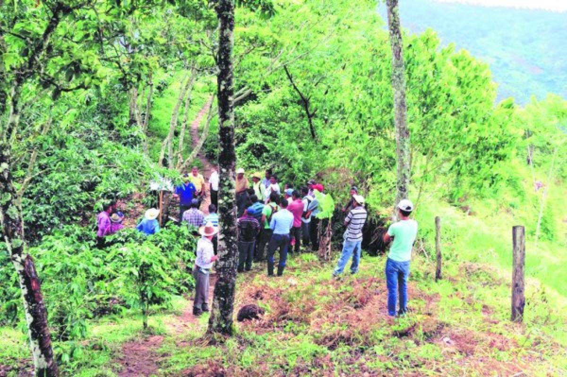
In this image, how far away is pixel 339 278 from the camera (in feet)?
32.8

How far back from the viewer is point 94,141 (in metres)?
7.61

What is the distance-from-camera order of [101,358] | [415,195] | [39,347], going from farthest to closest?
[415,195] → [101,358] → [39,347]

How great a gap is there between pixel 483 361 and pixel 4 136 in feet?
21.7

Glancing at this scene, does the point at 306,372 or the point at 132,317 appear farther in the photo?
the point at 132,317

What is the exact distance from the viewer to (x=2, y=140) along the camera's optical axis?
187 inches

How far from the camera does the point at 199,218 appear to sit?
10.4m

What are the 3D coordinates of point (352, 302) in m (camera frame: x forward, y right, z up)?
(8.50, 1.34, -2.21)

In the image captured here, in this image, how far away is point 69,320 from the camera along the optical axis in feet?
18.4

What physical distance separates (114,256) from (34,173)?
232cm

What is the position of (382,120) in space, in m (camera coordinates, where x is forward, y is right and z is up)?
(10.78, 2.43, 1.68)

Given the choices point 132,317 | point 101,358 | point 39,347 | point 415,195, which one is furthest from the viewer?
point 415,195

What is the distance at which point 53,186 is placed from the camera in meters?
7.48

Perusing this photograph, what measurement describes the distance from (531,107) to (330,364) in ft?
88.3

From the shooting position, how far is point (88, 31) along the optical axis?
16.0ft

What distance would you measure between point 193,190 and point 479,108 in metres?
7.89

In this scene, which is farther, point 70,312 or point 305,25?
point 305,25

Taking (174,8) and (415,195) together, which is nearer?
(174,8)

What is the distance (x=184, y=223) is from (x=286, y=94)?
8186mm

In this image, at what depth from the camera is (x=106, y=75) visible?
4621 mm

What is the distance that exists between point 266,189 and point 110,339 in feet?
23.1

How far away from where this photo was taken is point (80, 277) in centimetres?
569

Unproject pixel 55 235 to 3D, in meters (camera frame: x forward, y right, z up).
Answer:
(6.14, -3.18, -0.66)
